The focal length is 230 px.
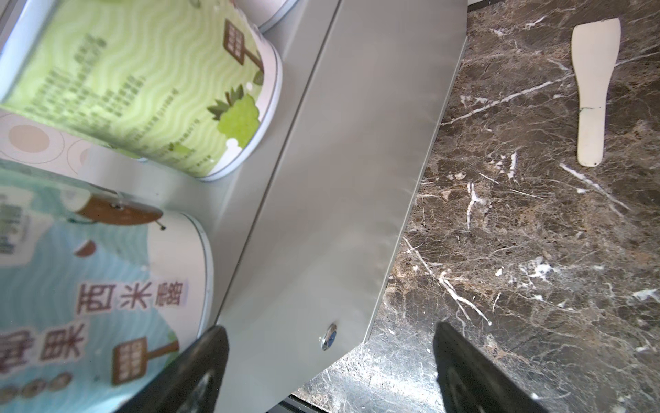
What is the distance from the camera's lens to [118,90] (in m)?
0.07

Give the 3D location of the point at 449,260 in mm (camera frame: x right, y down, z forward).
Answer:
(188, 82, 364)

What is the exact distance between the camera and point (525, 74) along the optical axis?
0.38m

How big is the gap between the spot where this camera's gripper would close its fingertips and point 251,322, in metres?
0.07

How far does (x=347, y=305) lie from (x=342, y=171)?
16.6 centimetres

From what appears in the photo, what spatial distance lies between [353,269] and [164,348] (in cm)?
19.5

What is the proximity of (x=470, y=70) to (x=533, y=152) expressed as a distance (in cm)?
17.9

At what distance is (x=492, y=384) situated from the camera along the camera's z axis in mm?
63

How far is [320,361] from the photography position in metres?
0.25

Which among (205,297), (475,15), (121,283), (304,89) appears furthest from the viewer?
(475,15)

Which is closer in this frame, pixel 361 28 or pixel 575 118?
pixel 361 28

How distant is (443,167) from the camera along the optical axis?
0.40 m

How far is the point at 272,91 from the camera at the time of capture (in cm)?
10.0

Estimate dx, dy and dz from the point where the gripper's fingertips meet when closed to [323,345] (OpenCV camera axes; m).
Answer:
(-0.006, 0.086, 0.144)

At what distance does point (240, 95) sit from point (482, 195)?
1.277 feet

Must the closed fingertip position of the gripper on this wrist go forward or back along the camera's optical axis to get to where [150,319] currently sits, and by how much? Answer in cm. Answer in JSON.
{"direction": "back", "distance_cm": 1.8}

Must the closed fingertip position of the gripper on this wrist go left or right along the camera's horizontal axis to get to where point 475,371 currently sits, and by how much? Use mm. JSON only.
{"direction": "right", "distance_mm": 44}

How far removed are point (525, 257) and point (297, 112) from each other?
36.9cm

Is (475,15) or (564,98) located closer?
(564,98)

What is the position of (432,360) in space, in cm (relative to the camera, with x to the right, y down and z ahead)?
(15.3, 21.7, 34.4)

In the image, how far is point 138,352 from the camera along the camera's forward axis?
7.3 cm

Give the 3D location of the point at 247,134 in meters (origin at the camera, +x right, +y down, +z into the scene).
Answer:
(-0.035, -0.027, 0.097)

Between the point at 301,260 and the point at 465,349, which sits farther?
the point at 301,260

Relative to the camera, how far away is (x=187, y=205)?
0.12m

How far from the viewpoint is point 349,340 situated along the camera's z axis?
0.31 meters

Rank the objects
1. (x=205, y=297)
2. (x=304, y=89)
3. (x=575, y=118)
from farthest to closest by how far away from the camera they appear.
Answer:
(x=575, y=118), (x=304, y=89), (x=205, y=297)
